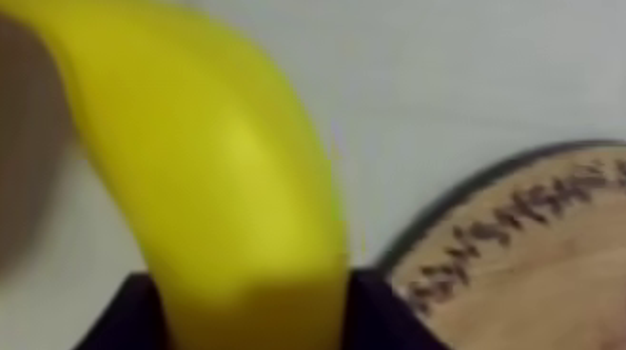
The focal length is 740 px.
the depth at point (156,115) in inches?
It's 4.5 inches away.
Next: the curved yellow banana seen at (210,156) or point (105,299), which is closer to the camera?
The curved yellow banana seen at (210,156) is closer.
So how far away from us is point (581,149) in this picture in inches?
Depth: 14.7 inches.
Could you estimate how far point (263,337) is from the camera in inches?
4.8 inches from the camera.
So how far away from us is point (29,202) in this picture in inches?
The depth is 12.9 inches.
Guess how far point (583,155) is from the lens. Give it in inches.
That's 14.7 inches.
